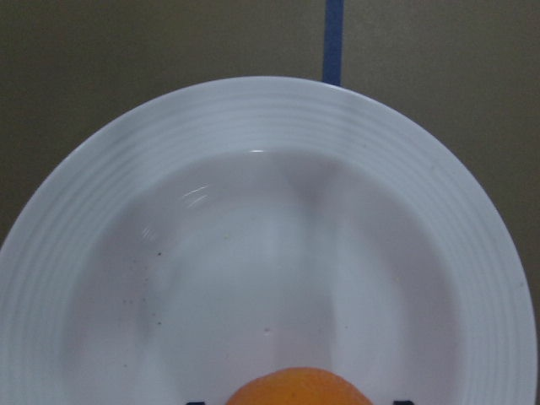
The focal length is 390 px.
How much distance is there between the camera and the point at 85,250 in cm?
16.7

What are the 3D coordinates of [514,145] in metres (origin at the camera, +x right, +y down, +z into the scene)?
(0.135, -0.033, 0.217)

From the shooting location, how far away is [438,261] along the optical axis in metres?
0.18

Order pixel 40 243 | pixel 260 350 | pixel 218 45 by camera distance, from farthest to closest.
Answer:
1. pixel 218 45
2. pixel 260 350
3. pixel 40 243

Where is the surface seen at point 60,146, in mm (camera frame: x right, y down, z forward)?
(-101, -28, 189)

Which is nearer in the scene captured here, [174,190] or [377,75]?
[174,190]

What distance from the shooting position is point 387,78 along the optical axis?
21.4cm

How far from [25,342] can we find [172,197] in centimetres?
8.2

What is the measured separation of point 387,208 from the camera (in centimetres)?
18.3

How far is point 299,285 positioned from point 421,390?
0.241ft

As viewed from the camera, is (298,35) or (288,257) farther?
(298,35)

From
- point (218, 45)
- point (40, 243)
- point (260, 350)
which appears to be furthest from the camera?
point (218, 45)

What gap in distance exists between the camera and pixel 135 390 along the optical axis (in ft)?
0.57

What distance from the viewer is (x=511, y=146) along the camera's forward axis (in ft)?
0.71

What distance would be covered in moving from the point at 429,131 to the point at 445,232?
0.06 meters

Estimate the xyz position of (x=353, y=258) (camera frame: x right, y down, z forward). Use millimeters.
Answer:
(41, 26, 191)

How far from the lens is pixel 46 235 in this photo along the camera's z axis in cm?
16.1

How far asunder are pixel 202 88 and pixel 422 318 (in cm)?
14.7

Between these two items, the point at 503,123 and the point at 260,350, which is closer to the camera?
the point at 260,350

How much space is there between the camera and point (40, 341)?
0.16m

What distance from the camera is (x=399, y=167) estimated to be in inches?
7.08

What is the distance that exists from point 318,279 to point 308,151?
6.2 cm

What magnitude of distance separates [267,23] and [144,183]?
0.359ft
